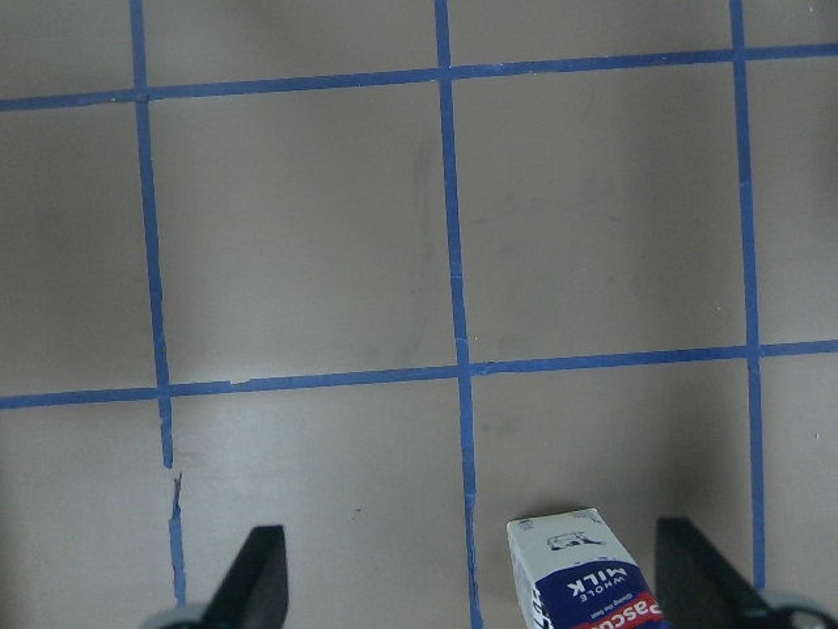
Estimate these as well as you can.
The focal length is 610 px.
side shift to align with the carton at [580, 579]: Right by 0.086 metres
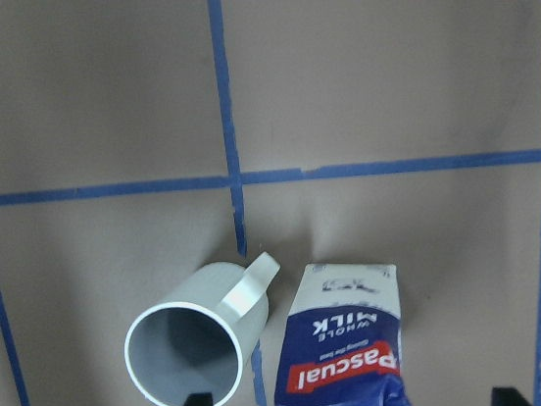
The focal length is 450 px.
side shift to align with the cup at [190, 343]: Left by 0.114 metres
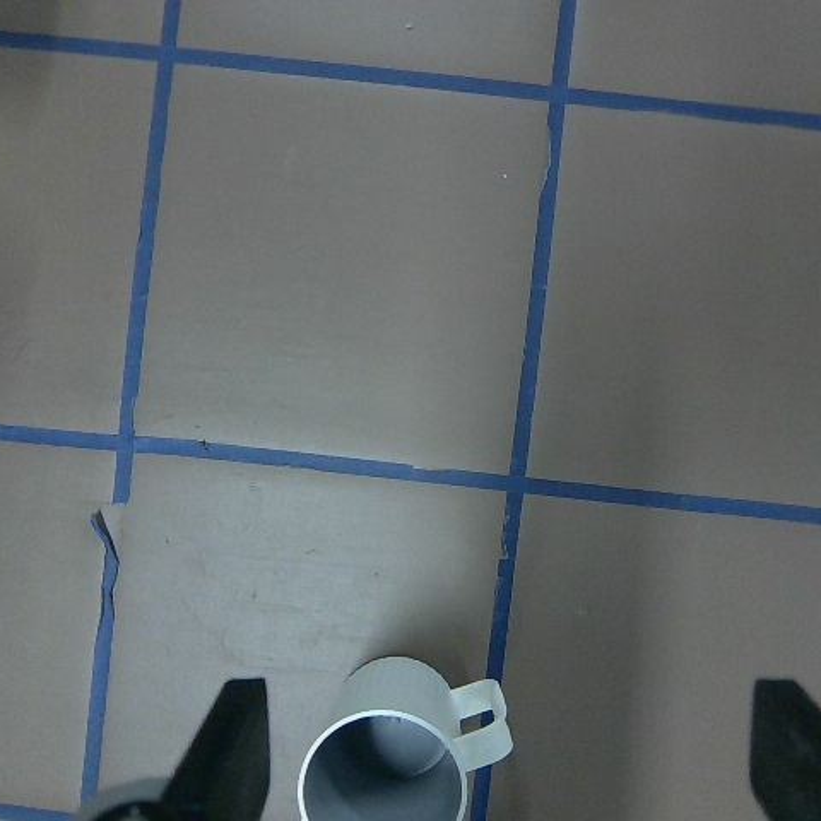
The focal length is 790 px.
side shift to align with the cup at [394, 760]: Left by 0.042 metres
